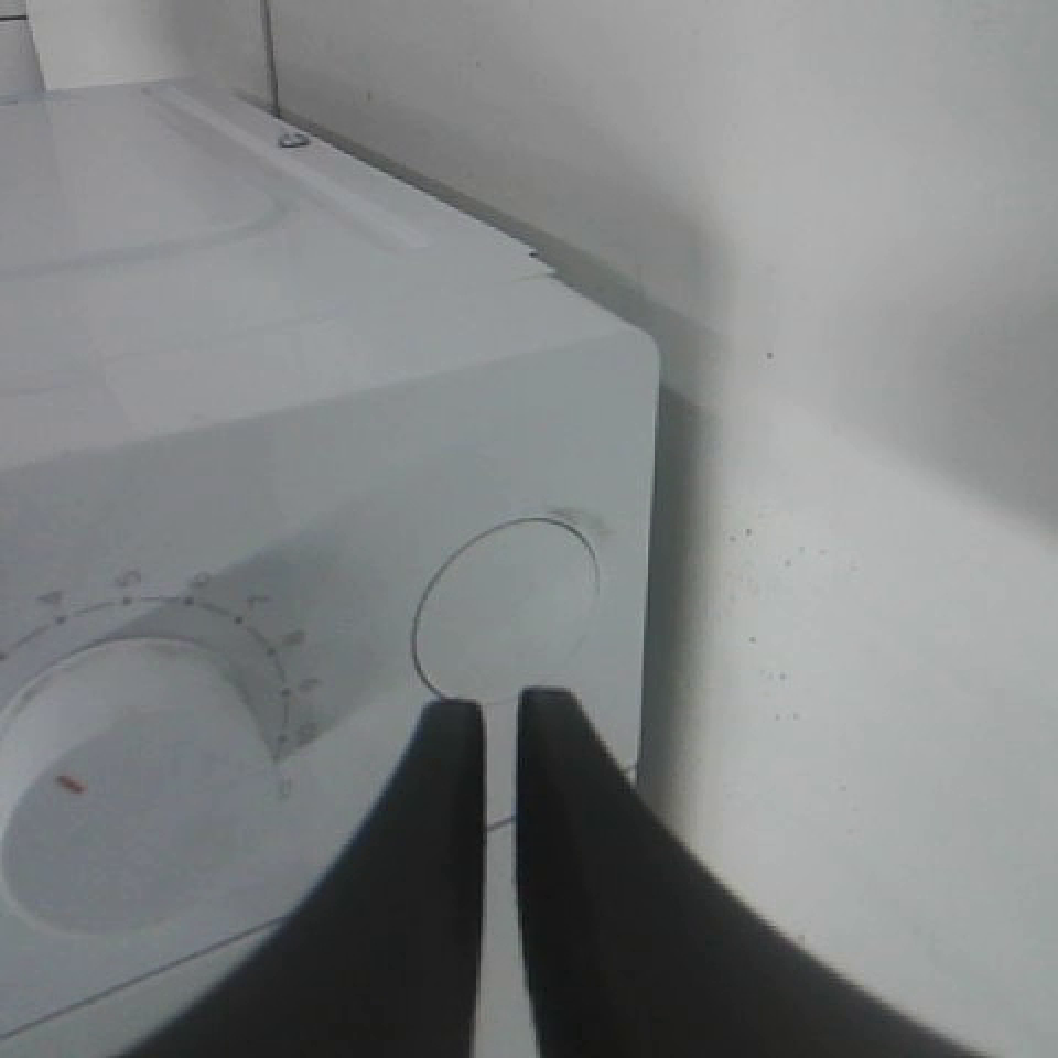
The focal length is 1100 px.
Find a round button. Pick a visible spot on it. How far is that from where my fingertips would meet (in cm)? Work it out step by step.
Where the fingertips would meet: at (479, 774), depth ≈ 12.0 cm
Round button: at (508, 607), depth ≈ 17.6 cm
Ahead = object depth - fingertip depth = 17.6 - 12.0 = 5.6 cm
Right of the fingertips ≈ 0.5 cm
Down from the fingertips ≈ -1.2 cm
Distance = sqrt(ahead^2 + right^2 + down^2) = sqrt(5.6^2 + 0.5^2 + (-1.2)^2) = 5.7 cm
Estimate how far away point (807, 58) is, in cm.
16.0
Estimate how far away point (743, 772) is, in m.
0.200
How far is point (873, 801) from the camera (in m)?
0.171
